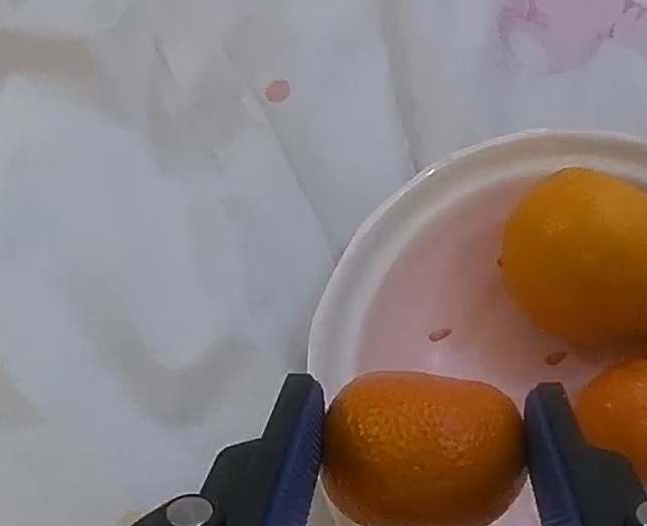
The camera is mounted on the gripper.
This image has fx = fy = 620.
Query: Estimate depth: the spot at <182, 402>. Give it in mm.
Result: 197 mm.
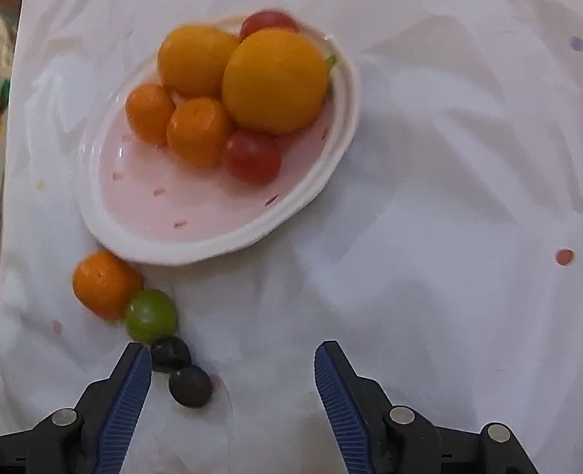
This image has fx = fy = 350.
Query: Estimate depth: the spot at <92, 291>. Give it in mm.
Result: 174 mm.
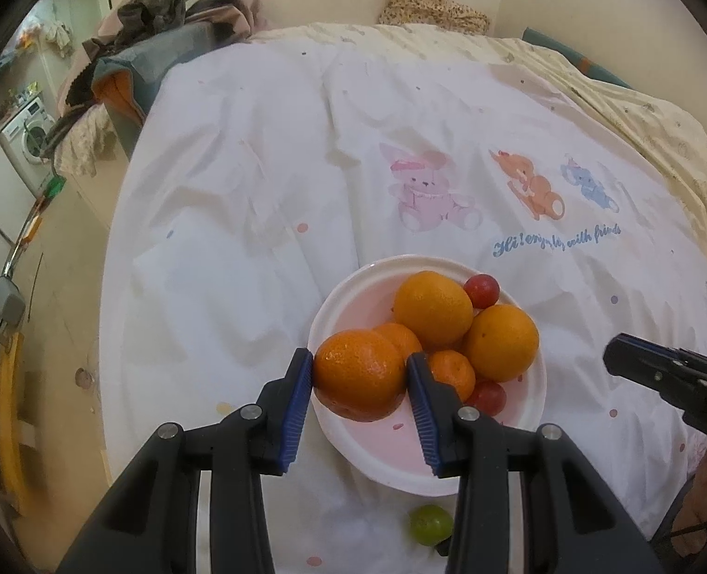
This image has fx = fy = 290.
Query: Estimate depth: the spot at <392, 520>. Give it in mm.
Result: 153 mm.
